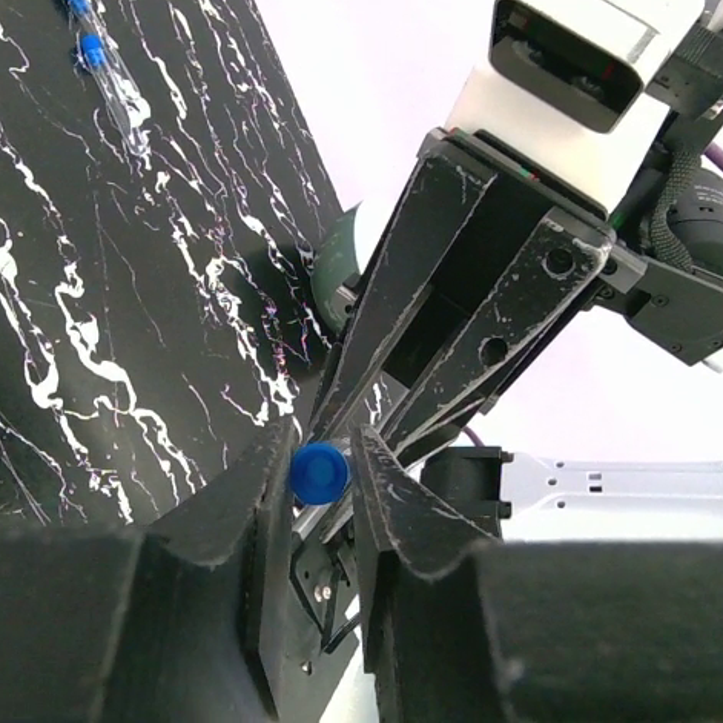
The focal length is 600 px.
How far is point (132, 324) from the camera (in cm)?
39.9
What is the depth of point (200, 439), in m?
0.422
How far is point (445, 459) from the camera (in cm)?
47.3
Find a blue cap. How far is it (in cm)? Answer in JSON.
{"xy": [318, 472], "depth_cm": 12.6}
